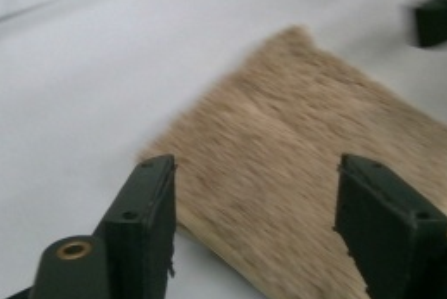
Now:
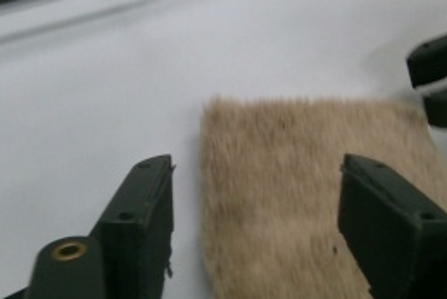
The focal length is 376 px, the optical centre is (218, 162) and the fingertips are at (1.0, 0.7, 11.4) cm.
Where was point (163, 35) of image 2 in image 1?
[30, 52]
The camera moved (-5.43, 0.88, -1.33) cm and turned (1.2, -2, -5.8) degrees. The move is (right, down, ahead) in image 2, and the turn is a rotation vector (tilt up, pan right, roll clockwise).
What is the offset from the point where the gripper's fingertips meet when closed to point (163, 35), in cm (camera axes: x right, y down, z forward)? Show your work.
In image 1: (30, 52)
Lens distortion: small
With the camera's turn undone = (30, 52) rotated by (-1.2, 2, 5.8) degrees = (59, 45)
Parallax in x = 59 - 163 = -104 px
Pixels from centre = 59 - 218 = -159 px
Depth = (focal length * move right - pixels from centre * move ahead) / parallax = (376 * (-5.43) - (-159) * (-1.33)) / (-104) = (-2041.68 - 211.47) / (-104) = -2253.15 / (-104) = 21.7 cm
Right of the camera = (x - centre x) * depth / focal length = (163 - 218) * 21.7 / 376 = -3.2 cm
Down from the camera = (y - centre y) * depth / focal length = (35 - 162) * 21.7 / 376 = -7.3 cm
Offset = (right, down, depth) - fingertips = (-3.2, -7.3, 21.7) - (1.0, 0.7, 11.4) = (-4.2, -8.0, 10.3) cm
Would the fingertips close on that exact spot? no
